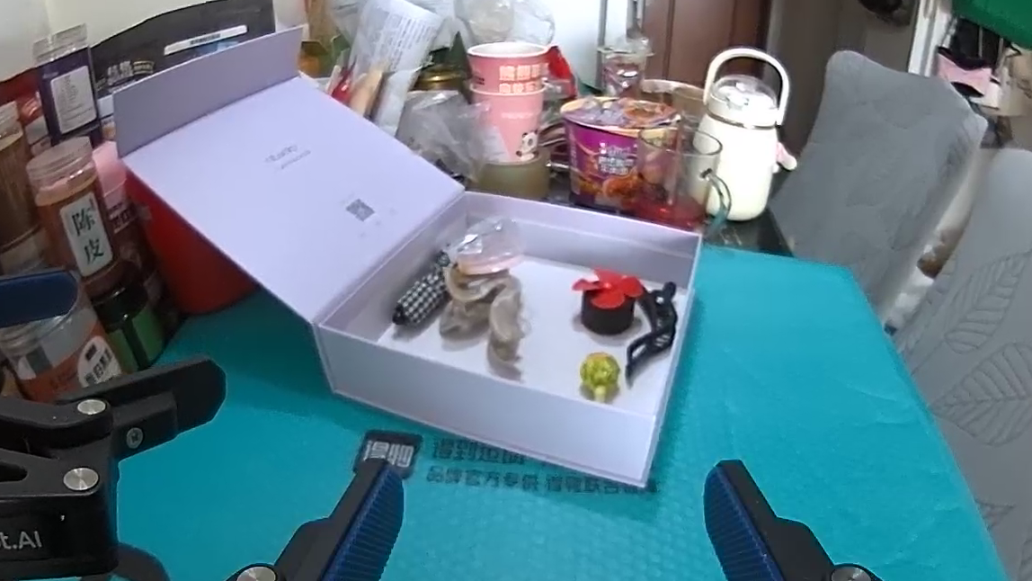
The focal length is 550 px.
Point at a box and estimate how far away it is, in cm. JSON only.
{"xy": [323, 207], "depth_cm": 39.4}
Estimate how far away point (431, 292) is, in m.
0.42
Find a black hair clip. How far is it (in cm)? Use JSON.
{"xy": [657, 304], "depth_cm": 42.9}
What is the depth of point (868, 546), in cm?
27.2
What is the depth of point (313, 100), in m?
0.47
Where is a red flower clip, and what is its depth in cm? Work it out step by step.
Position in the image: (608, 288)
Endpoints: (574, 283), (639, 296)
Size in the image = √((639 − 574)² + (296 − 283)²) = 66 px
True size ≈ 5.1 cm
Distance = focal length × true size ÷ size in the image = 550 × 5.1 ÷ 66 = 42.5 cm
